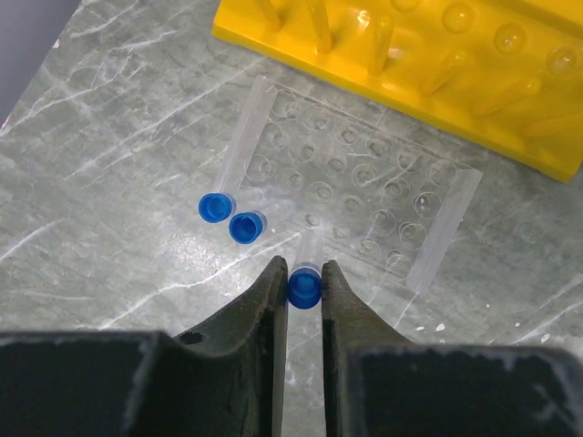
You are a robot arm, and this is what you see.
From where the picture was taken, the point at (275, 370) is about 9 cm away.
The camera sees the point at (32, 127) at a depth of 28 cm.
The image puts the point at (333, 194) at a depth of 25 cm.
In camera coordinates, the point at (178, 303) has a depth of 27 cm.
